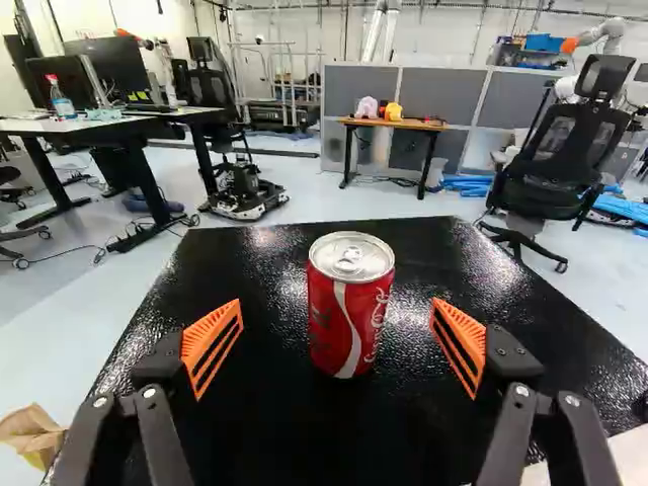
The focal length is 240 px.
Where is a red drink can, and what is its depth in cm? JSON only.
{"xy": [349, 272], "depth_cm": 14.6}
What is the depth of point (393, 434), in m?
0.163
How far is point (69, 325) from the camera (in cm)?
115.5
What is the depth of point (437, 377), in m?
0.197
